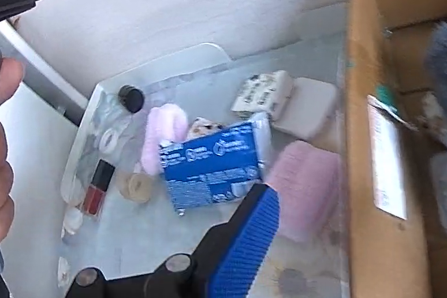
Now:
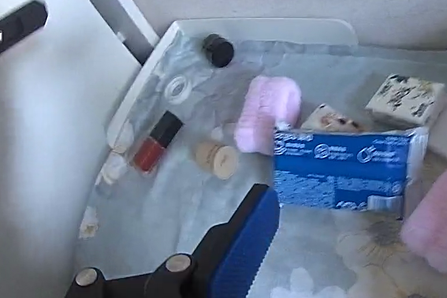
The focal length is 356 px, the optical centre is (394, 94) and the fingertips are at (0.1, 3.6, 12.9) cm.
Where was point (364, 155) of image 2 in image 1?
[219, 149]
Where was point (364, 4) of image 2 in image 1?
[219, 22]
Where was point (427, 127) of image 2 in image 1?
[270, 112]
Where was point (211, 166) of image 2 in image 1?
[130, 194]
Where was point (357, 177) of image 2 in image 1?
[220, 170]
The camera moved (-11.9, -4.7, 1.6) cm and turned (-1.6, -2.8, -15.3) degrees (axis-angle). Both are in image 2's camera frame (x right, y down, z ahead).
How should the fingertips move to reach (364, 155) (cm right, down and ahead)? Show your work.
Match in image 1: (219, 149)
Lens distortion: too large to triangulate
Depth ≈ 26.6 cm
Right of the camera = (x − centre x) × depth / focal length = (364 − 394) × 26.6 / 356 = -2.2 cm
Down from the camera = (y − centre y) × depth / focal length = (155 − 94) × 26.6 / 356 = 4.6 cm
From the fingertips = (right, down, depth) − fingertips = (-2.2, 4.6, 26.6) − (0.1, 3.6, 12.9) = (-2.3, 1.0, 13.7) cm
Between the fingers? no
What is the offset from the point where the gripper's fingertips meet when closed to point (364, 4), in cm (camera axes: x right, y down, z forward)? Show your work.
Match in image 1: (219, 22)
Lens distortion: too large to triangulate
Depth ≈ 34.2 cm
Right of the camera ≈ -3.0 cm
Down from the camera ≈ -8.9 cm
From the fingertips = (right, down, depth) − fingertips = (-3.0, -8.9, 34.2) − (0.1, 3.6, 12.9) = (-3.1, -12.5, 21.3) cm
Between the fingers? no
